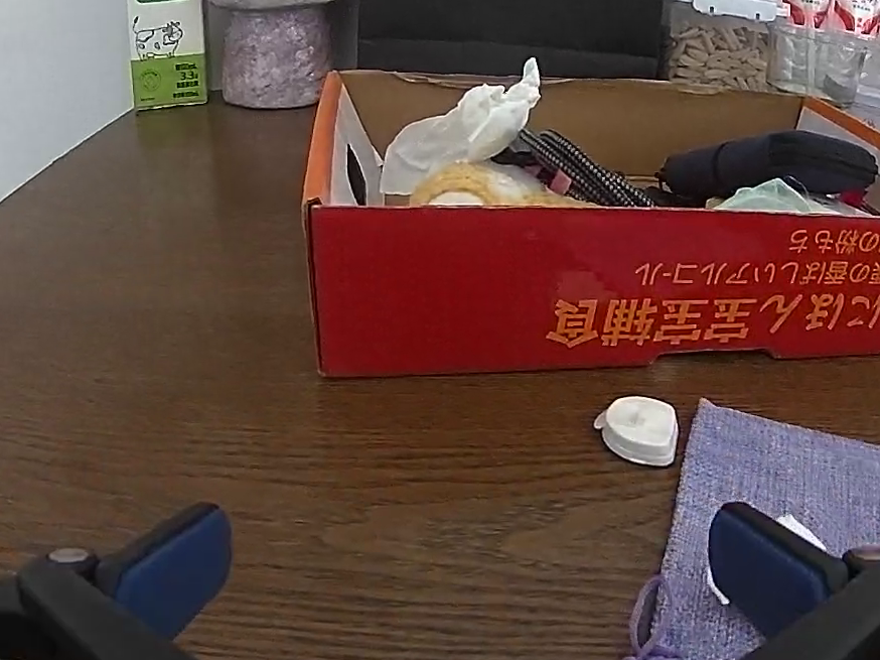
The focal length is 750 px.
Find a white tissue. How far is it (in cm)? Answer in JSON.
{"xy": [490, 115], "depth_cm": 31.6}
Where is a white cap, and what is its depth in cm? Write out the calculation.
Position in the image: (636, 424)
Endpoints: (594, 424), (678, 435)
Size in the image = √((678 - 594)² + (435 - 424)²) = 85 px
Real size ≈ 2.9 cm
Depth = focal length · real size / size in the image = 750 · 2.9 / 85 = 25.6 cm
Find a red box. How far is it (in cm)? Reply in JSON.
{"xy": [413, 288], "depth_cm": 26.5}
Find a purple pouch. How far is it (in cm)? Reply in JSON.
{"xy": [855, 493], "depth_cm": 23.1}
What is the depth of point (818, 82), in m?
0.591
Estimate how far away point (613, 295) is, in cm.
27.6
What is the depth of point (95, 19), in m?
0.686
